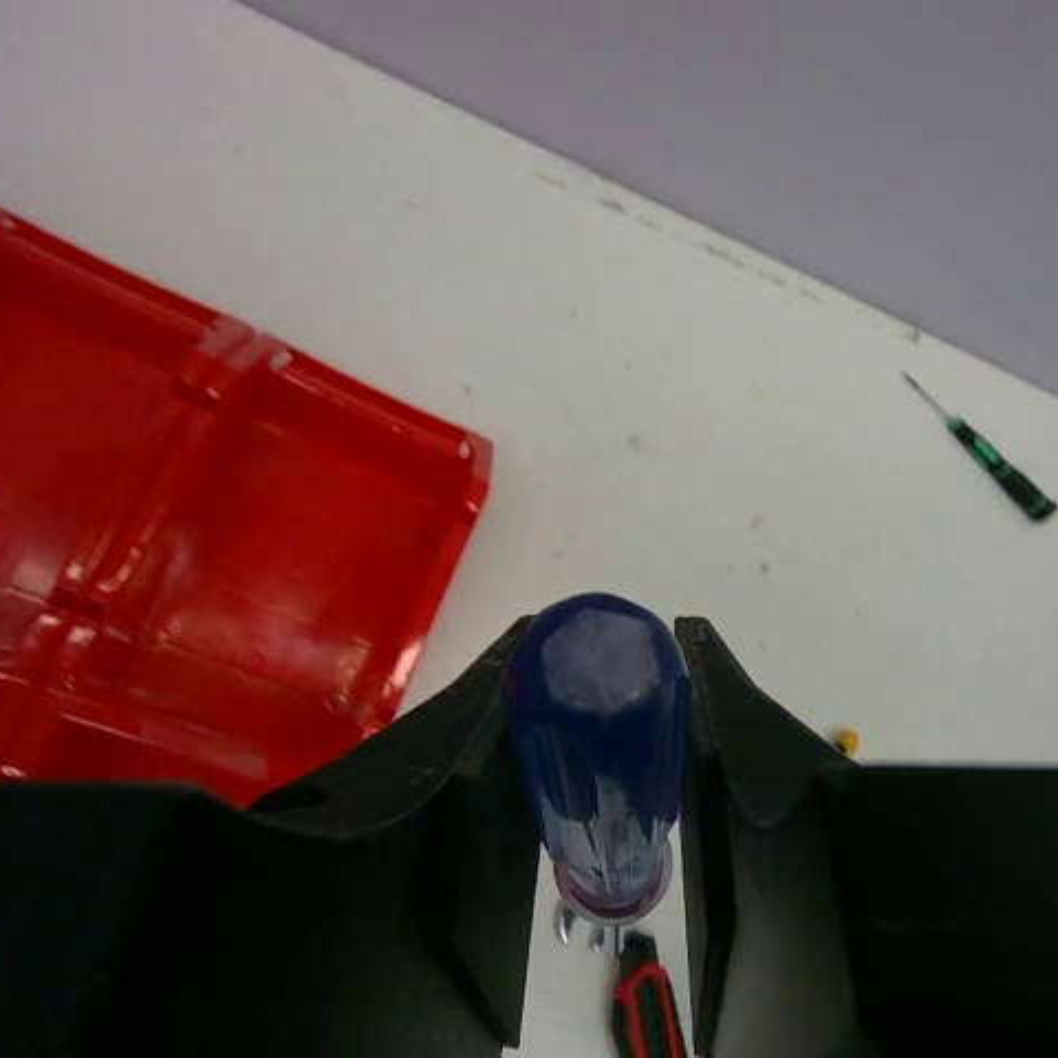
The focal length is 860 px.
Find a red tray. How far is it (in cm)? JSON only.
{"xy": [201, 538], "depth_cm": 39.1}
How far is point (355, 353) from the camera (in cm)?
44.5
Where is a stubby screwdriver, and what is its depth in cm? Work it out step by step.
Position in the image: (1019, 486)
Edge pixels: (904, 373), (1048, 516)
Span in the image = sqrt((1048 - 904)^2 + (516 - 373)^2) = 203 px
Actual span ≈ 14.3 cm
Depth = focal length * actual span / span in the image = 860 * 14.3 / 203 = 60.6 cm
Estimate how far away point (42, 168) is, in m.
0.403
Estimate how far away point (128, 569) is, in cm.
31.7
